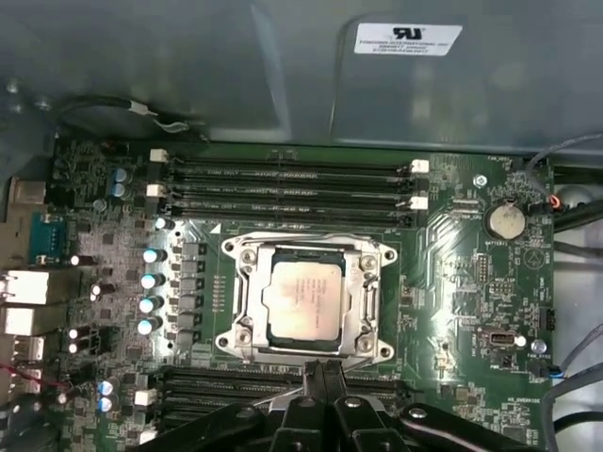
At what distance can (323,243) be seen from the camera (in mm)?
217

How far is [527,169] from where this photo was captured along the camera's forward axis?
204 millimetres

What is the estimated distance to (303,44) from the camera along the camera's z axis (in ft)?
0.40

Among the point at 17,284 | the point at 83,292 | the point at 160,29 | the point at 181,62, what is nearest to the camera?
the point at 160,29

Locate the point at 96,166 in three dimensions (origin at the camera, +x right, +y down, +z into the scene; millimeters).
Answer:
(-125, -39, 229)

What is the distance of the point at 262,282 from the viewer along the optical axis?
0.21m

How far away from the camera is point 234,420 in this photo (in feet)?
0.33

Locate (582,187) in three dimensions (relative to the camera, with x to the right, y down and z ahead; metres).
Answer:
(0.179, -0.027, 0.234)

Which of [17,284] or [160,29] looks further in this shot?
[17,284]

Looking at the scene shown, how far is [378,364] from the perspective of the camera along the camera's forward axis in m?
0.21

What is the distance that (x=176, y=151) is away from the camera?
22.6cm

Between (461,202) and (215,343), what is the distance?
167mm

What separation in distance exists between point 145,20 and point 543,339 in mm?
247

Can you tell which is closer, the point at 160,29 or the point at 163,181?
the point at 160,29

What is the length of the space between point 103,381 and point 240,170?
0.15m

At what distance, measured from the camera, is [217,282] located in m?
0.22

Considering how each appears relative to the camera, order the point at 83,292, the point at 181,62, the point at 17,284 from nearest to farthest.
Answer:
1. the point at 181,62
2. the point at 17,284
3. the point at 83,292

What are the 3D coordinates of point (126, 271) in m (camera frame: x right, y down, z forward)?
(-0.103, 0.025, 0.222)

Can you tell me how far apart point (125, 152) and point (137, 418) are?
154mm

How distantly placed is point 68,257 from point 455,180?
23.7 cm

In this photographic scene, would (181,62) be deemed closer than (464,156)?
Yes

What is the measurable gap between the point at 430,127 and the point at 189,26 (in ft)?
0.41

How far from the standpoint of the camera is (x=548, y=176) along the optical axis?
8.64 inches
